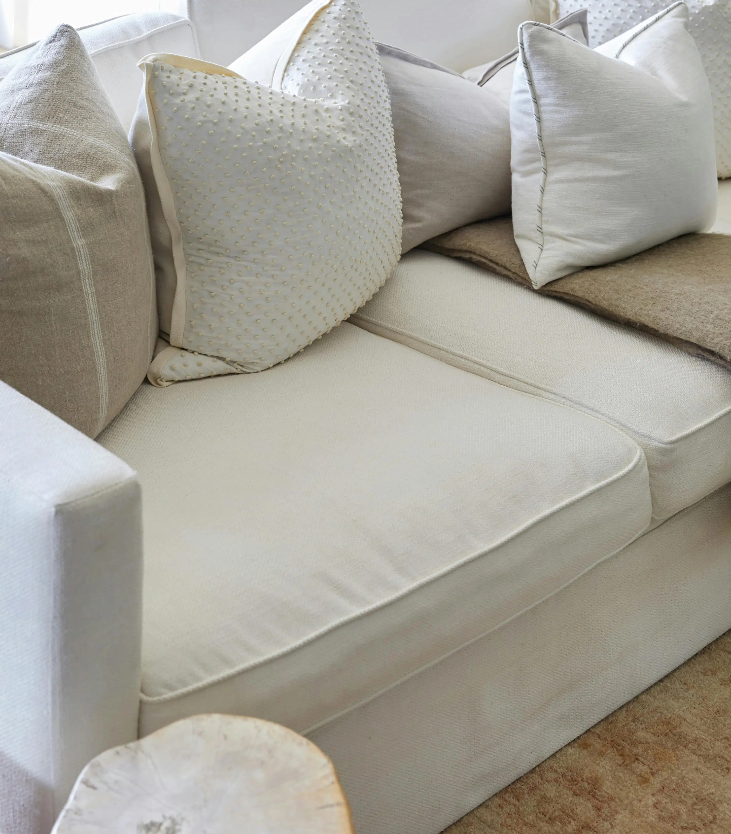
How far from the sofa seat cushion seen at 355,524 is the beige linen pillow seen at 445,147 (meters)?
1.021 m
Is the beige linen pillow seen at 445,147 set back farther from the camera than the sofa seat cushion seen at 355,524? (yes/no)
Yes
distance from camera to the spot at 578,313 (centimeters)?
251.4 cm
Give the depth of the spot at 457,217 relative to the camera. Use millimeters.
2767 mm
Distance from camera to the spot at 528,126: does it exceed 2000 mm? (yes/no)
Yes
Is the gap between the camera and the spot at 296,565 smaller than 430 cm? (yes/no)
Yes
